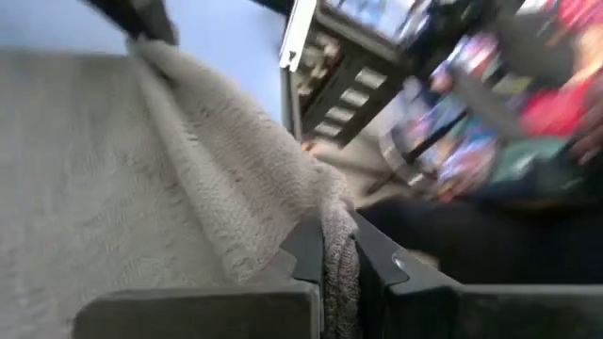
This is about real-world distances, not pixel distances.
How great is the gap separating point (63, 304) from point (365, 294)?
5.46 inches

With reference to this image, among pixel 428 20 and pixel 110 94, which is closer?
pixel 110 94

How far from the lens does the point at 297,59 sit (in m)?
0.343

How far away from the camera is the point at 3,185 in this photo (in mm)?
148

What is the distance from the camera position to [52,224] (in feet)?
0.485

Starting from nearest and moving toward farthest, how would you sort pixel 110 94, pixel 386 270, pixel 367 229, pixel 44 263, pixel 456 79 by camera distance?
1. pixel 386 270
2. pixel 367 229
3. pixel 44 263
4. pixel 110 94
5. pixel 456 79

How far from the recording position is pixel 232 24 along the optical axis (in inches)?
12.86

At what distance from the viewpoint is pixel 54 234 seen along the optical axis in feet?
0.479

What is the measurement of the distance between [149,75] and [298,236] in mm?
172

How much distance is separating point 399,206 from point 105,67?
2.149 feet

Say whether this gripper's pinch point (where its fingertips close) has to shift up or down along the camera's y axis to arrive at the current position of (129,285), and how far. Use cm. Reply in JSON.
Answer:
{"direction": "down", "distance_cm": 3.7}

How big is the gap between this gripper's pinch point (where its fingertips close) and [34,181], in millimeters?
156

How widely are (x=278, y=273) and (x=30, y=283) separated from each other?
0.447ft

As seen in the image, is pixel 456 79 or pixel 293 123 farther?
pixel 456 79

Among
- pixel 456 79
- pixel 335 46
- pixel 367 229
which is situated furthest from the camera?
pixel 456 79

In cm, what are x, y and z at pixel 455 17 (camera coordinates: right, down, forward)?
(21.2, -21.7, 42.3)

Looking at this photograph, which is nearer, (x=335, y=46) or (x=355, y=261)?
(x=355, y=261)

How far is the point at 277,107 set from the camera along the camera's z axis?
287 millimetres

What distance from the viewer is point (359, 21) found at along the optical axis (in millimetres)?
424

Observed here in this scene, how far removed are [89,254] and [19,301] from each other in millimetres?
29

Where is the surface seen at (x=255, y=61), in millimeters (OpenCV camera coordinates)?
(-49, -113, 310)

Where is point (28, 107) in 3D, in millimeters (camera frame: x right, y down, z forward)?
(-158, -37, 173)

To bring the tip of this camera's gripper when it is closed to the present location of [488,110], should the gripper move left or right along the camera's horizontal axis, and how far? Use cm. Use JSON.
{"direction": "right", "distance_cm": 64.8}

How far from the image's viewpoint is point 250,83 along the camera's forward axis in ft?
0.941

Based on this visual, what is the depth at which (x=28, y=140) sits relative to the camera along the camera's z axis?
16.4 cm

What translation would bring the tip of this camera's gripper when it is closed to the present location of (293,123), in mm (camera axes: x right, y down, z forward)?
(-20, -64, 177)

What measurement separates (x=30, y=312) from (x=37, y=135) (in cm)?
9.5
